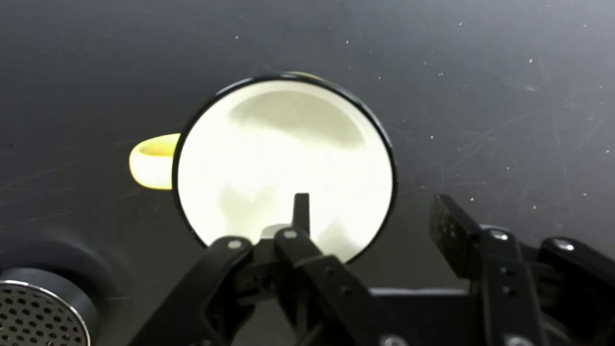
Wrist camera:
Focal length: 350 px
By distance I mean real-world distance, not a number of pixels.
The estimated distance from the spot at (x=167, y=228) to the spot at (x=139, y=130) is 7.3 centimeters.
The estimated distance from the spot at (x=464, y=110) to the spot at (x=351, y=48) is 8.2 centimeters.
The estimated distance from the spot at (x=510, y=225) to the spot at (x=178, y=290) is 24.1 centimeters.
